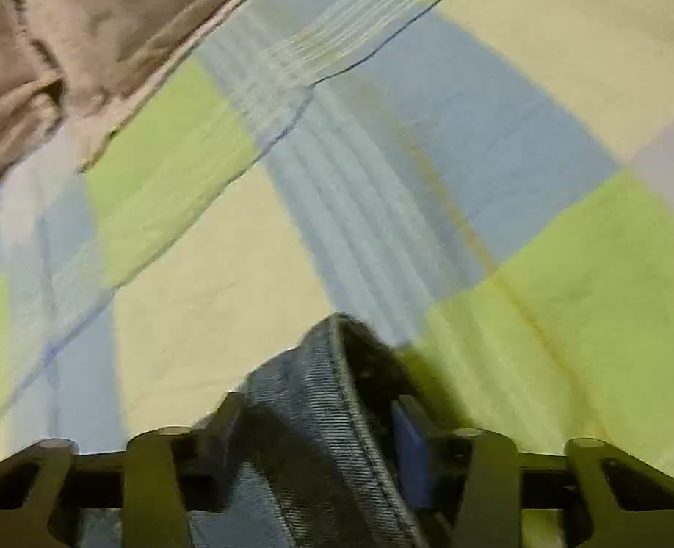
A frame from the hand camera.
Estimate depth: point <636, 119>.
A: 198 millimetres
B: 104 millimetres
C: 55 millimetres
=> A: 198 millimetres
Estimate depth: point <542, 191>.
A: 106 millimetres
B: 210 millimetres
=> B: 210 millimetres
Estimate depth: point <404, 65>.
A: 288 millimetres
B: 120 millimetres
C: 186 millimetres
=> A: 288 millimetres
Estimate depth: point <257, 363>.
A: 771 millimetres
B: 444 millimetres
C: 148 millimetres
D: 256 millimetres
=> D: 256 millimetres
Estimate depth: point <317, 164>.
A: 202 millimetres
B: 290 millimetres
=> B: 290 millimetres
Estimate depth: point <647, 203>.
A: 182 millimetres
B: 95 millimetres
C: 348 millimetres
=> A: 182 millimetres
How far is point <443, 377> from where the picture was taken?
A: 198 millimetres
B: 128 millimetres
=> A: 198 millimetres
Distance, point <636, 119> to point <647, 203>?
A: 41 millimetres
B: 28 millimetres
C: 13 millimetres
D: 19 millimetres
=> A: 41 millimetres
